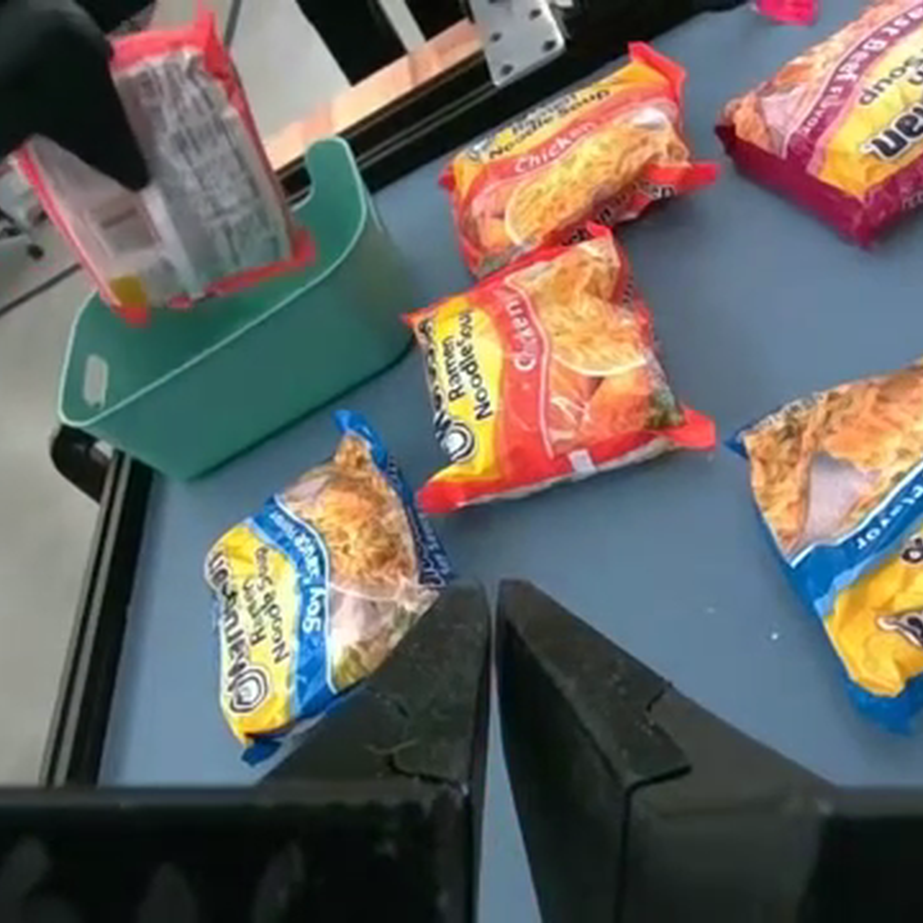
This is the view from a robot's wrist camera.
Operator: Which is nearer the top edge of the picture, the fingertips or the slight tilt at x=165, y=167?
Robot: The slight tilt at x=165, y=167 is closer to the top edge than the fingertips.
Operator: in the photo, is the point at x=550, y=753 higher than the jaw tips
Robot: No.
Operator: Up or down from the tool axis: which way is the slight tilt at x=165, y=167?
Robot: It's up.
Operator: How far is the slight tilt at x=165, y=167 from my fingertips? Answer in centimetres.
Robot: Estimated at 34.3 cm.
